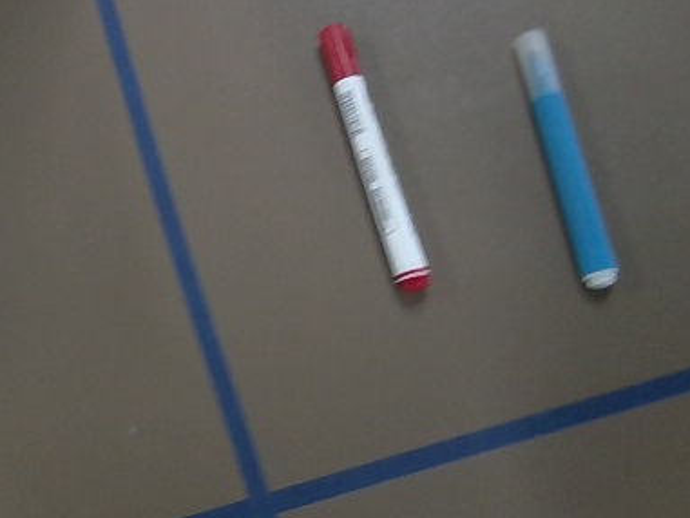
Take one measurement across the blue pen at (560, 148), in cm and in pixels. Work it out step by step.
Actual size ≈ 13.7 cm
Edge pixels: (525, 34), (605, 288)
Apparent size = sqrt((605 - 525)^2 + (288 - 34)^2) = 266 px
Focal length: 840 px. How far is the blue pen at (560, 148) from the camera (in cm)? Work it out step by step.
Distance from the camera = focal length * actual size / apparent size = 840 * 13.7 / 266 = 43.3 cm
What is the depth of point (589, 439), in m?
0.38
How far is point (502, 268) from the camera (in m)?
0.41
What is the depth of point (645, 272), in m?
0.40
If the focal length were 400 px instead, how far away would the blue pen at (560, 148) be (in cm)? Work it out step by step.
Distance from the camera = focal length * actual size / apparent size = 400 * 13.7 / 266 = 20.6 cm
